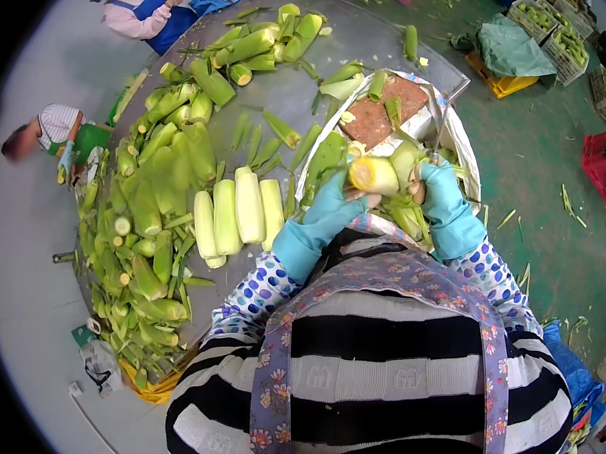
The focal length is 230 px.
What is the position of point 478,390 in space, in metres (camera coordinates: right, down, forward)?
(0.130, 0.129, 0.106)

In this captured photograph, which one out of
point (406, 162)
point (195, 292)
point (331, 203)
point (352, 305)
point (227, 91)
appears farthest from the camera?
point (195, 292)

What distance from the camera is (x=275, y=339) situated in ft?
0.60

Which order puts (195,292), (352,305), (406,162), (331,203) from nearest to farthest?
1. (352,305)
2. (406,162)
3. (331,203)
4. (195,292)

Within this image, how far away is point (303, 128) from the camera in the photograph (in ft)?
1.97

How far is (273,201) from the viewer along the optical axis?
0.57 meters

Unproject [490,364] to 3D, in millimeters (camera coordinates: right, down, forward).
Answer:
(143, 111, 113)

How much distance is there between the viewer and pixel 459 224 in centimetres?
28.9

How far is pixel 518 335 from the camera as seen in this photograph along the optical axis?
0.18m

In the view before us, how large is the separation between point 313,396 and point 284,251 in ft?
0.82

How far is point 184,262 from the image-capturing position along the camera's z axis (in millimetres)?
743

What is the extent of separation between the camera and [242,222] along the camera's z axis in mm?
521

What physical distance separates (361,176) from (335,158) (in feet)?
0.73

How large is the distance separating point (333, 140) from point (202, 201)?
0.38 meters

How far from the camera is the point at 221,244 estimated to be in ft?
1.76

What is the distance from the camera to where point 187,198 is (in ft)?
2.40

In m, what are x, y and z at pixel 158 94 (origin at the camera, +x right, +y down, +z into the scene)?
(-0.548, -0.477, 0.632)

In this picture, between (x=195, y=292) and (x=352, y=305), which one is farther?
(x=195, y=292)

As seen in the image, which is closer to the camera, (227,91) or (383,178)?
(383,178)

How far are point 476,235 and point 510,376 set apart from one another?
0.749ft

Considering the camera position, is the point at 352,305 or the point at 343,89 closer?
the point at 352,305

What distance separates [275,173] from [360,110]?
28.2 cm

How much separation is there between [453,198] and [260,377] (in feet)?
1.09
